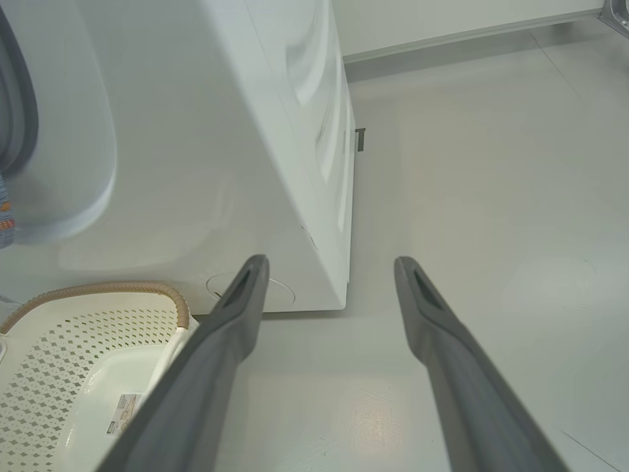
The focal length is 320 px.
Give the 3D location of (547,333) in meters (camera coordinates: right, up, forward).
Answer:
(0.285, -0.119, 0.377)

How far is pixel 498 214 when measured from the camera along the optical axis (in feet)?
1.697

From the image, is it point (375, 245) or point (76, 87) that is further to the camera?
point (375, 245)

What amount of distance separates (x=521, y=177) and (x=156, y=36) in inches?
22.83

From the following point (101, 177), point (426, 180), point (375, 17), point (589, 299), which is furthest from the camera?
point (375, 17)

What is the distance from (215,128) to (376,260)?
1.159ft

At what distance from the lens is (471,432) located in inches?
2.21

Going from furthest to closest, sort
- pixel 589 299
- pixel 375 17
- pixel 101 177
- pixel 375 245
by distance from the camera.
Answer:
pixel 375 17
pixel 375 245
pixel 589 299
pixel 101 177

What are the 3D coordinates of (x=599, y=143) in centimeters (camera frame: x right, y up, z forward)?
(50.6, 16.6, 56.1)

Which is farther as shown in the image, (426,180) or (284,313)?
(426,180)

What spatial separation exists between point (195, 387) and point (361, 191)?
60.6 cm

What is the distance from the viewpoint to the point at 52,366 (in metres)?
0.451

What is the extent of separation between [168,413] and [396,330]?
0.408 metres

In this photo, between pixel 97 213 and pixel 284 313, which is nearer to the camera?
pixel 97 213

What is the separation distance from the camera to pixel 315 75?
39.2 centimetres

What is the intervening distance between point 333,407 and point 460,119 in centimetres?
64.8

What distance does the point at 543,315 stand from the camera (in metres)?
0.393

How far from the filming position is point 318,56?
424 millimetres

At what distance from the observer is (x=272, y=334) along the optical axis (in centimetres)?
47.4

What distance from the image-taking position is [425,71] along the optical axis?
91.0 cm

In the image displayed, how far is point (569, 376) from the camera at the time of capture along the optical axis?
0.339 metres

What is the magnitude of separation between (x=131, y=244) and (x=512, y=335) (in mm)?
461

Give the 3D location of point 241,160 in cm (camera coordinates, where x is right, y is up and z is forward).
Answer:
(-5.7, 5.8, 25.2)
